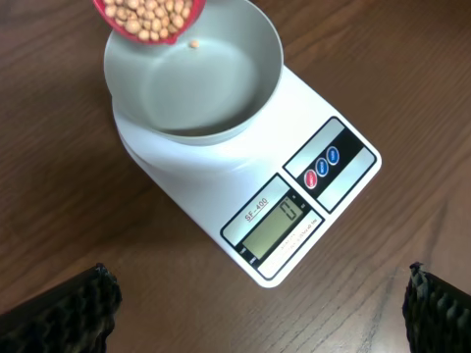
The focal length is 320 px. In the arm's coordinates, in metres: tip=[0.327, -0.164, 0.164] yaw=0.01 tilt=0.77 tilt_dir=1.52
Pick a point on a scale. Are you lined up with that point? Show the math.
Scale: pixel (265, 186)
Spot straight below the gripper: (250, 281)
Error right in the image ~ 0.009 m
Error up in the image ~ 0.074 m
Image right, in the arm's axes = (cos(yaw), sin(yaw)) = (cos(0.01), sin(0.01)) = (1.000, 0.010)
Image up, in the arm's axes = (-sin(yaw), cos(yaw)) = (-0.010, 1.000)
Move = error right * image right + error up * image up = 0.009 * (1.000, 0.010) + 0.074 * (-0.010, 1.000) = (0.008, 0.074) m
New position = tip + move = (0.327, -0.164) + (0.008, 0.074) = (0.335, -0.090) m
Distance to move = sqrt(0.008**2 + 0.074**2) = 0.074 m
Lined up (within 0.02 m)? 0.074 >= 0.02, so no
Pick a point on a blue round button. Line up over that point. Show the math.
Blue round button: pixel (333, 156)
Spot straight below the gripper: (250, 281)
Error right in the image ~ 0.067 m
Error up in the image ~ 0.103 m
Image right, in the arm's axes = (cos(yaw), sin(yaw)) = (cos(0.01), sin(0.01)) = (1.000, 0.010)
Image up, in the arm's axes = (-sin(yaw), cos(yaw)) = (-0.010, 1.000)
Move = error right * image right + error up * image up = 0.067 * (1.000, 0.010) + 0.103 * (-0.010, 1.000) = (0.066, 0.104) m
New position = tip + move = (0.327, -0.164) + (0.066, 0.104) = (0.393, -0.060) m
Distance to move = sqrt(0.066**2 + 0.104**2) = 0.123 m
Lined up before the move (within 0.02 m)? 0.123 >= 0.02, so no
